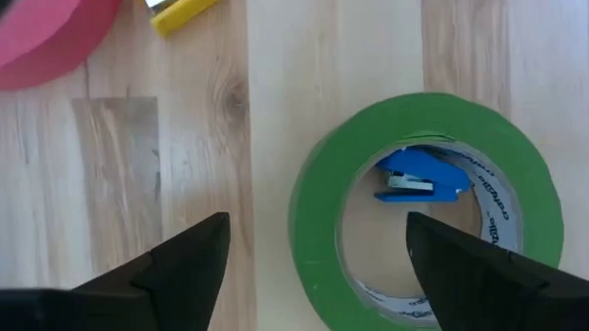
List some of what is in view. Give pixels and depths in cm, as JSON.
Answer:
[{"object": "small blue stapler", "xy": [421, 177], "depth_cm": 13.9}]

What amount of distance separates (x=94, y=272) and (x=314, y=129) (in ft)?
0.41

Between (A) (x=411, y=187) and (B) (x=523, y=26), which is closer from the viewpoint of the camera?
(A) (x=411, y=187)

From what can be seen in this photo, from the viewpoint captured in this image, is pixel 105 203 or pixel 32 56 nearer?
pixel 32 56

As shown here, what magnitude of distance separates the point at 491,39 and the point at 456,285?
0.456 ft

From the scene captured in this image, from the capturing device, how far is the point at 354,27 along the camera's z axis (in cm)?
15.7

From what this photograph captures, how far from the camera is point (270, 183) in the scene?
0.501ft

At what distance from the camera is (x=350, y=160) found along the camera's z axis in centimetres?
13.2

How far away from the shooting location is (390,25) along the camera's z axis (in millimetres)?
158

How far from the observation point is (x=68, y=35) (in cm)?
12.8

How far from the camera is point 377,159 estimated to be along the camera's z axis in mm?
133

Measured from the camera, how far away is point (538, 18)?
0.536ft

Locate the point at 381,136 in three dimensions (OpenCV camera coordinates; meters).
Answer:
(0.036, -0.012, 0.133)

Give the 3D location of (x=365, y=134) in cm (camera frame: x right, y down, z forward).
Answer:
(3.0, -1.3, 13.2)

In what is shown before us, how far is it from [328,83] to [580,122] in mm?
134

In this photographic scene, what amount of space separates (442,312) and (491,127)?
8.8 centimetres

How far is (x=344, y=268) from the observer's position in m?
0.13
